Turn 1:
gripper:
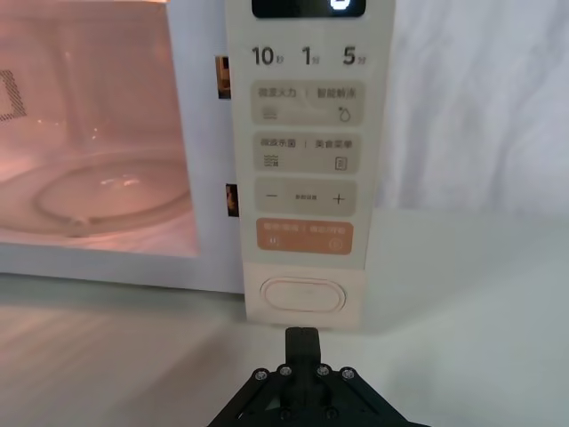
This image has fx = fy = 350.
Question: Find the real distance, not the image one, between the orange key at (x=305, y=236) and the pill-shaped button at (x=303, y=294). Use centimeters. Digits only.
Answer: 4.6

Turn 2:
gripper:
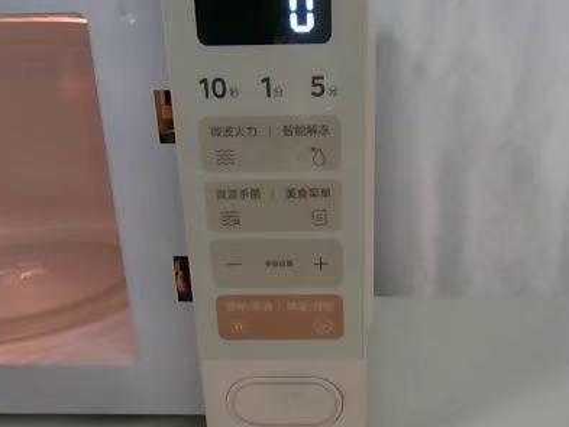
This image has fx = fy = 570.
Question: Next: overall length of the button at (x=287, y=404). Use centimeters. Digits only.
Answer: 5.7

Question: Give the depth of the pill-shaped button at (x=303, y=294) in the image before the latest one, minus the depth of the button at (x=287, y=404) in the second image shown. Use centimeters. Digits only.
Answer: -4.6

